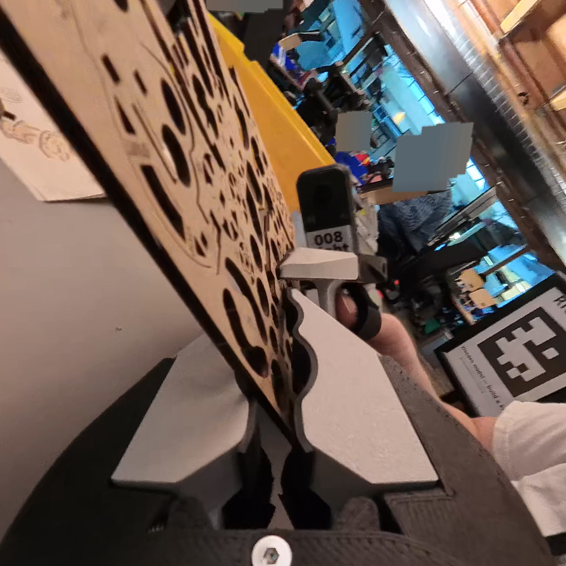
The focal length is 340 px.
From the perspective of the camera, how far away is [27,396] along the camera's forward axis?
0.129m

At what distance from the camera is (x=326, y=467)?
0.064 meters

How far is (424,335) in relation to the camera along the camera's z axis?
4601 mm

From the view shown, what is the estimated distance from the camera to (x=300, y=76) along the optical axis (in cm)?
512.6

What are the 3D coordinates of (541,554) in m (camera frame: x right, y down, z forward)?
(0.041, 0.044, 0.049)

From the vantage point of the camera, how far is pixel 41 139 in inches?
9.02

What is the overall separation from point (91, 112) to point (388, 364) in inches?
3.26

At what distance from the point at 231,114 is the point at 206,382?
9.7 cm

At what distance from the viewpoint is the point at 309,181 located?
0.287 m

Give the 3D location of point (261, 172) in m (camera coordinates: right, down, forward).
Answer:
(-0.009, -0.047, 0.156)

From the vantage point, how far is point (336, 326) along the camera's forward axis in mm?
108

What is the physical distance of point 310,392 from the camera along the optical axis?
3.17 inches

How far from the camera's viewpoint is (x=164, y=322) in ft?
0.699

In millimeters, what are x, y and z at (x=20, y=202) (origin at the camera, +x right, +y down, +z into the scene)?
(-143, -42, 190)

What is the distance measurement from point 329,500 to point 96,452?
0.051m

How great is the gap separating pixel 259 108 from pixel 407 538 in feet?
1.796
